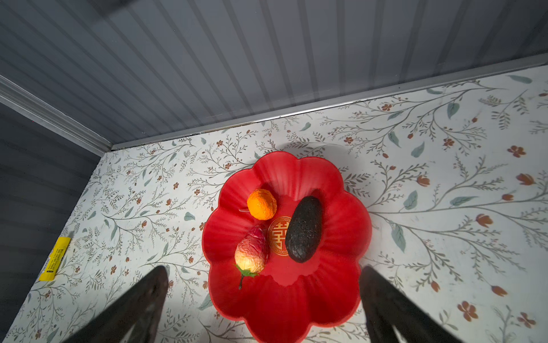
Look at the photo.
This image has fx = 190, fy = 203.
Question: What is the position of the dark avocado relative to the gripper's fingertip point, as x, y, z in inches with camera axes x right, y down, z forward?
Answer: (2.2, 1.5, 6.7)

